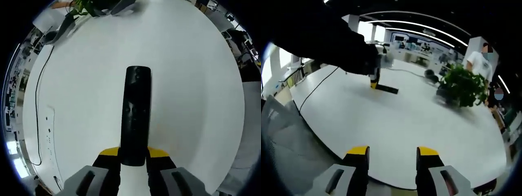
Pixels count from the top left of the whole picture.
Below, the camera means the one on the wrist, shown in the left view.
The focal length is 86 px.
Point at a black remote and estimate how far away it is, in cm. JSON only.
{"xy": [135, 114], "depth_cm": 10.7}
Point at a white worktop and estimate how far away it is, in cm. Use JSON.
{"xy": [195, 81], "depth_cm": 12.8}
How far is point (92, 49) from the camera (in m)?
0.151
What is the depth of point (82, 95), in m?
0.139
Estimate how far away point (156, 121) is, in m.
0.126
